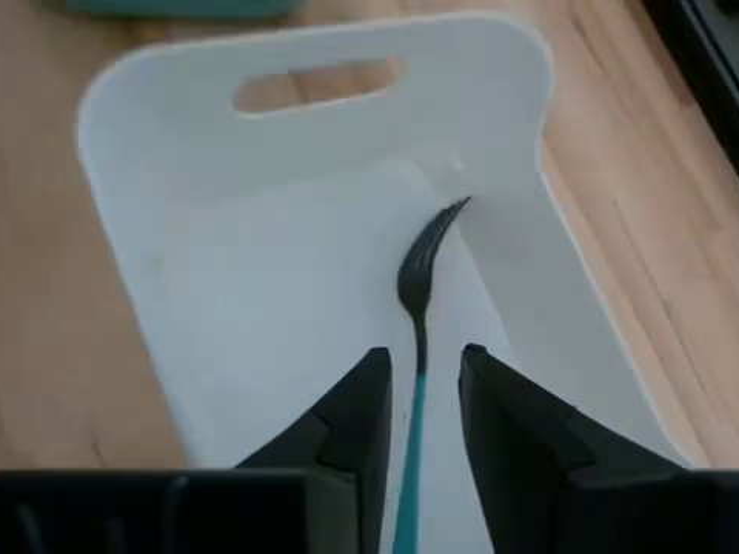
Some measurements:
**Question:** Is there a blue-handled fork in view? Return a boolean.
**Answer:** True

